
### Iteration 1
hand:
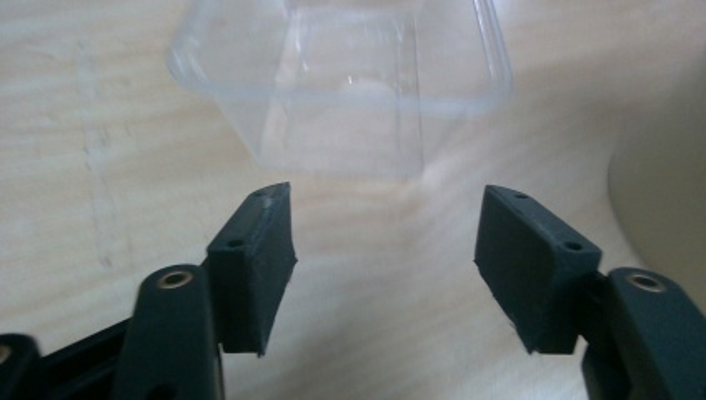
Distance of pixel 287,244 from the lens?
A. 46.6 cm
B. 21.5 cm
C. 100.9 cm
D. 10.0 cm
D


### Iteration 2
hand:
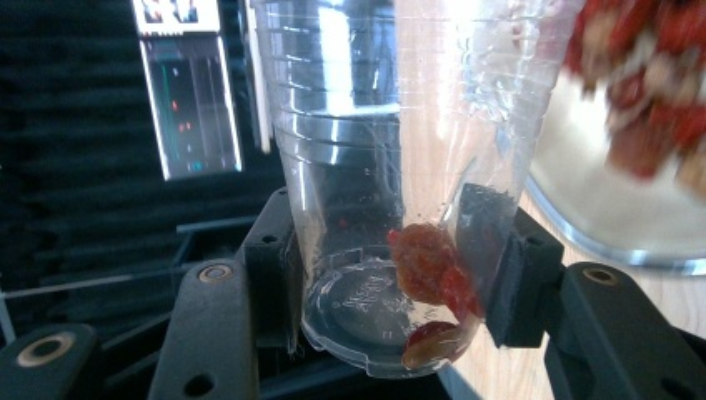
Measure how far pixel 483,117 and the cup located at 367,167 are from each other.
2.3 cm

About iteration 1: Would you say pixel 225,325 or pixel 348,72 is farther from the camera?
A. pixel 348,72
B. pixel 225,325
A

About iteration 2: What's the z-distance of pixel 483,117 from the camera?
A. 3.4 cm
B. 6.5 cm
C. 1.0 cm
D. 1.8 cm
B

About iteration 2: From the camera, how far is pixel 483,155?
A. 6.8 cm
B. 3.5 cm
A

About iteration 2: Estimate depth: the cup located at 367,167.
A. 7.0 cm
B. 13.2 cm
A

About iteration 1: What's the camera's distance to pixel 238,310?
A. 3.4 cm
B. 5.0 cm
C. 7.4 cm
C

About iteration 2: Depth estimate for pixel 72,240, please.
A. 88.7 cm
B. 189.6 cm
B

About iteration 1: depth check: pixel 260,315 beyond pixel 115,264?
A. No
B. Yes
A

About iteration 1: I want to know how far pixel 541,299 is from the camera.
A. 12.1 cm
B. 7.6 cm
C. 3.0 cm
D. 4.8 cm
B

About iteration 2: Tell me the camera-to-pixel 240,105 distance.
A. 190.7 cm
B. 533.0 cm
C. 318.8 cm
A

